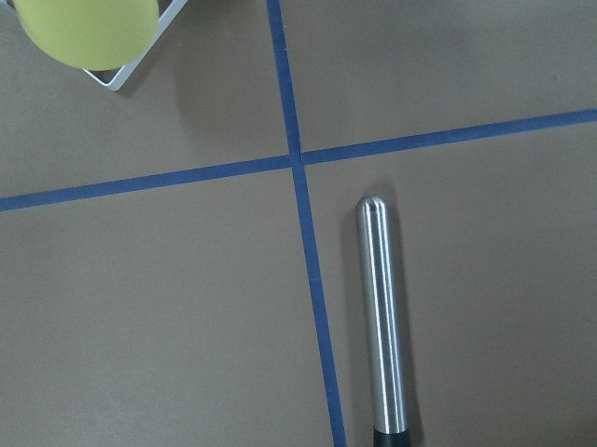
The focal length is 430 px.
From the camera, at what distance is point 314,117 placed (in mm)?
332

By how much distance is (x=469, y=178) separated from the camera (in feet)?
1.096

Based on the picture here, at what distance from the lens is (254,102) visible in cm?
33.2

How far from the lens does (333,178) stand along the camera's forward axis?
33.4 centimetres

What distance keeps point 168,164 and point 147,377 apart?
0.167 meters

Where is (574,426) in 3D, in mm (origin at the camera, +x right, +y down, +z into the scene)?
(218, 159, 341)

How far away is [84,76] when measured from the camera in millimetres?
330

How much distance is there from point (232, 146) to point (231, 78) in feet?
0.169

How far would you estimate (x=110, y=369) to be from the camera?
0.339 metres

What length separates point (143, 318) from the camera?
33.7 cm

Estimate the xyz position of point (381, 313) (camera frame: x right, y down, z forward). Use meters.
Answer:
(0.061, 0.065, 0.320)

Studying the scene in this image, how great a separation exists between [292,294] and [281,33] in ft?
0.655

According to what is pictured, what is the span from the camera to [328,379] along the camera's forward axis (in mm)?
339

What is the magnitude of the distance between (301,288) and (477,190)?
155mm

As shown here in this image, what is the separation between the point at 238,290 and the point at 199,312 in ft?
0.115

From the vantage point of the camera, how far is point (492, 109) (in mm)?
332

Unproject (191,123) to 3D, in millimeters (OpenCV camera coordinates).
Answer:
(-82, -79, 332)

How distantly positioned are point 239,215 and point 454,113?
0.183 metres
